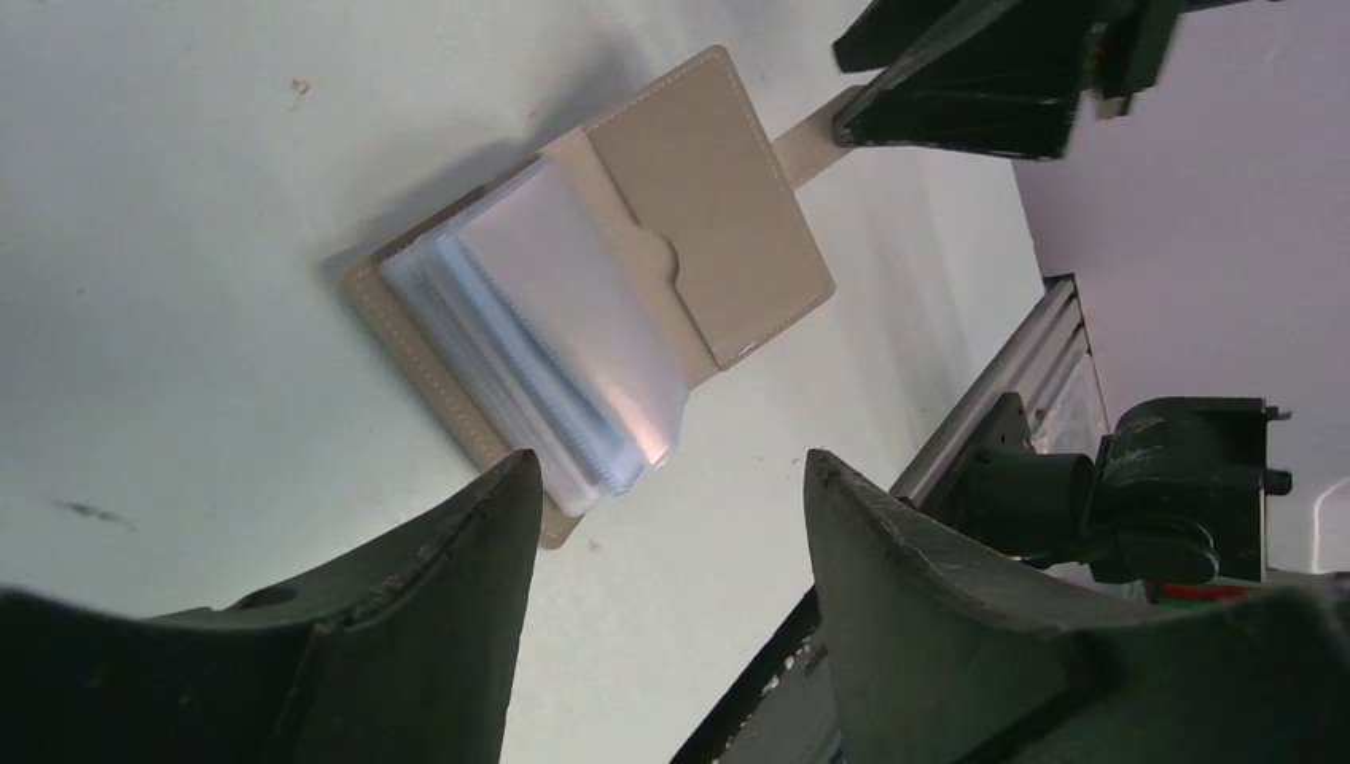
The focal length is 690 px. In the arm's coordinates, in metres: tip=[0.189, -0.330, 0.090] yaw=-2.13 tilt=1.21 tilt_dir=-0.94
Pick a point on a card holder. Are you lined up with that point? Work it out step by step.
Card holder: at (672, 167)
Where the gripper would land, going straight down: (482, 476)
Offset right in the image ≈ 0.054 m
Offset up in the image ≈ 0.110 m
Image right, in the arm's axes = (cos(yaw), sin(yaw)) = (cos(-2.13), sin(-2.13)) = (-0.531, -0.848)
Image up, in the arm's axes = (-sin(yaw), cos(yaw)) = (0.848, -0.531)
Move = offset right × image right + offset up × image up = 0.054 × (-0.531, -0.848) + 0.110 × (0.848, -0.531) = (0.065, -0.104) m
New position = tip + move = (0.189, -0.330) + (0.065, -0.104) = (0.254, -0.434) m
Distance to move = √(0.065² + (-0.104)²) = 0.123 m
Lined up (within 0.02 m)? 0.123 ≥ 0.02, so no
